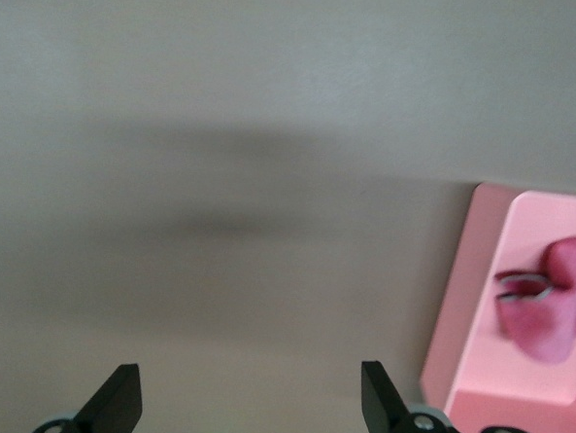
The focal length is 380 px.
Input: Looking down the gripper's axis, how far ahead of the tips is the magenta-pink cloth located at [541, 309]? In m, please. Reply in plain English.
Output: About 0.248 m, forward only.
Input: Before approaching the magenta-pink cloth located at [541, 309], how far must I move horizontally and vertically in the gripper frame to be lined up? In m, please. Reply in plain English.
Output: Move 0.311 m right and 0.058 m down.
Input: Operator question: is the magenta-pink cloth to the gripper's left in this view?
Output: no
